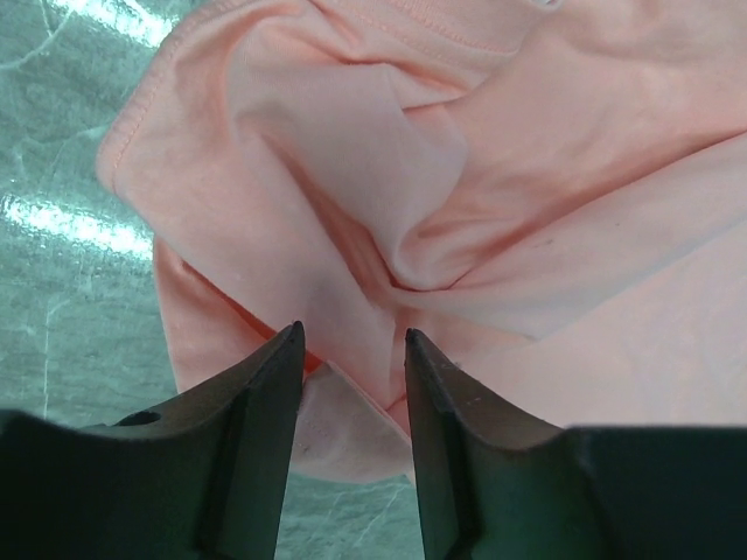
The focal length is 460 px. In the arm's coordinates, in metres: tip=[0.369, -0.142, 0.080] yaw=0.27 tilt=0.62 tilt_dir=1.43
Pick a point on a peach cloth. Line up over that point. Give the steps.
Peach cloth: pixel (504, 177)
Where the gripper would land: (338, 310)
Gap right in the image ≈ 0.088 m
Gap up in the image ≈ 0.044 m
Image right, in the arm's axes = (cos(yaw), sin(yaw)) = (cos(0.27), sin(0.27)) = (0.964, 0.267)
Image up, in the arm's axes = (-sin(yaw), cos(yaw)) = (-0.267, 0.964)
Move = gap right × image right + gap up × image up = 0.088 × (0.964, 0.267) + 0.044 × (-0.267, 0.964) = (0.073, 0.066) m
New position = tip + move = (0.369, -0.142) + (0.073, 0.066) = (0.442, -0.076) m
Length of the move = √(0.073² + 0.066²) = 0.098 m
Lined up before moving (within 0.02 m)? 0.098 ≥ 0.02, so no
